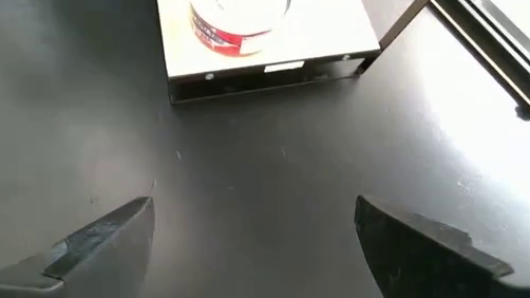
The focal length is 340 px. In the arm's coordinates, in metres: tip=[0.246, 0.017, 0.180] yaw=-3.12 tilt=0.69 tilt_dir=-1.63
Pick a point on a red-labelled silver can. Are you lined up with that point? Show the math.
Red-labelled silver can: pixel (240, 2)
Going straight down, the gripper lands at: (224, 246)
Error right in the picture ≈ 0.008 m
Error up in the picture ≈ 0.192 m
Picture right, in the arm's axes = (cos(yaw), sin(yaw)) = (cos(-3.12), sin(-3.12)) = (-1.000, -0.022)
Picture up, in the arm's axes = (-sin(yaw), cos(yaw)) = (0.022, -1.000)
Move = error right × picture right + error up × picture up = 0.008 × (-1.000, -0.022) + 0.192 × (0.022, -1.000) = (-0.004, -0.192) m
Target = tip + move = (0.246, 0.017) + (-0.004, -0.192) = (0.242, -0.175) m
Distance to move = √((-0.004)² + (-0.192)²) = 0.192 m
Lined up (within 0.02 m)? 0.192 ≥ 0.02, so no
